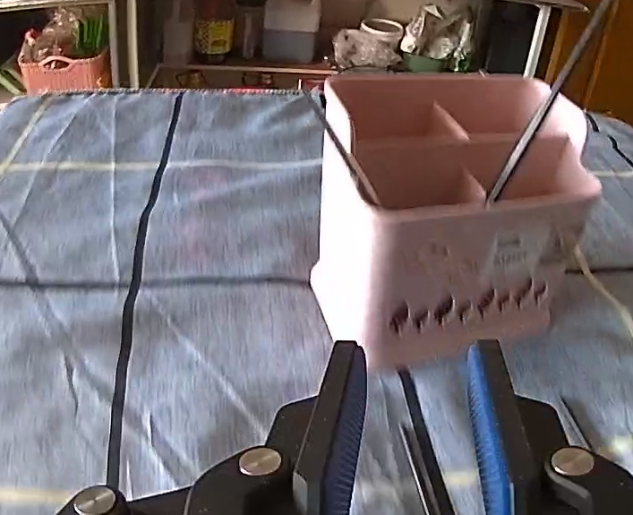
Q: What distance separates the spot at pixel (334, 141) from the camera? In millimetres, please. Tell me briefly.
A: Somewhere near 273 millimetres.
Q: Please identify which of the spot at pixel (587, 294) and the spot at pixel (56, 361) is nearest the camera. Tell me briefly.
A: That's the spot at pixel (56, 361).
Q: Is the spot at pixel (131, 303) nearer the camera than the spot at pixel (186, 226), or is it the reverse? Tell me briefly.
A: The spot at pixel (131, 303).
Q: So how far away from us is the spot at pixel (80, 272) in this picture? In millimetres, please. Tell me briefly.
A: About 360 millimetres.
Q: I'd like the distance from the camera to the spot at pixel (212, 347). In millimetres, please. Tell me briefly.
A: Close to 322 millimetres.
Q: Measure the straight-line distance from the spot at pixel (587, 294) to the spot at pixel (334, 141). In millimetres, please. Tell me briefly.
A: It's about 231 millimetres.
Q: From the spot at pixel (186, 226), how far is the spot at pixel (80, 272)? In millimetres, please. Tell me briefly.
A: Estimated: 89 millimetres.
